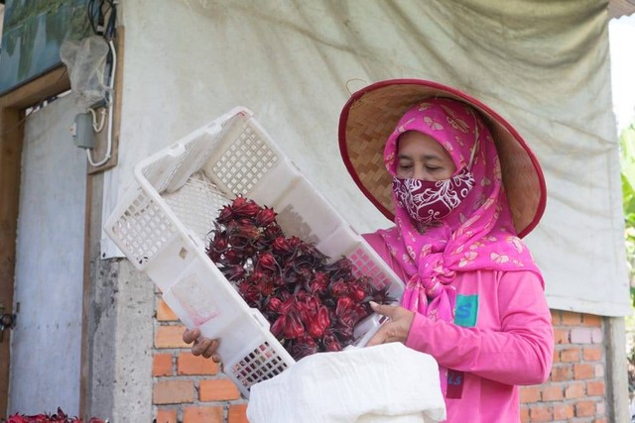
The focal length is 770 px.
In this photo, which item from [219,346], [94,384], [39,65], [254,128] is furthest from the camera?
[39,65]

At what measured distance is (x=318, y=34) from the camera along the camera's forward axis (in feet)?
10.9

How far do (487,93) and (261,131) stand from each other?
252 cm

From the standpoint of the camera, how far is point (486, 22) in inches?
169

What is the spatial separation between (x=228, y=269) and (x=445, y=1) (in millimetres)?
2784

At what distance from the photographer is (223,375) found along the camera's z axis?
9.41 ft

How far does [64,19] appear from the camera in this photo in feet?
10.3

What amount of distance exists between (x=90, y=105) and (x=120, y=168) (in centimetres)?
30

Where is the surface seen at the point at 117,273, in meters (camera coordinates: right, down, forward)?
(-0.69, 0.22, 2.66)

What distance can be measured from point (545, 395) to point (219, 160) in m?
2.95

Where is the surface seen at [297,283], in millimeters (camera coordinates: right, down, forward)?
(-47, 166, 1755)

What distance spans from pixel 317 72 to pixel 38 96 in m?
1.26

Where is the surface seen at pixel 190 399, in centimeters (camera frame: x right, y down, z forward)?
(-45, 68, 275)

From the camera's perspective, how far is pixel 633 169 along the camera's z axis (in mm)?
7285

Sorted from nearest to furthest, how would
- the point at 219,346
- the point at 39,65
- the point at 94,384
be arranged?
the point at 219,346 < the point at 94,384 < the point at 39,65

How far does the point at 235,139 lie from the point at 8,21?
7.12 feet

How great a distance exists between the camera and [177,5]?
288 cm

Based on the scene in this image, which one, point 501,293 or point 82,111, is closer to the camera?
point 501,293

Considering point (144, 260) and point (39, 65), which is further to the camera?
point (39, 65)

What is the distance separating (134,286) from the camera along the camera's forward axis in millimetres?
2684

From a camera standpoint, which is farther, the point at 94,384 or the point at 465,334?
the point at 94,384

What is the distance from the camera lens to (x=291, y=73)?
319 cm

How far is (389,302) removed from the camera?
1.89m
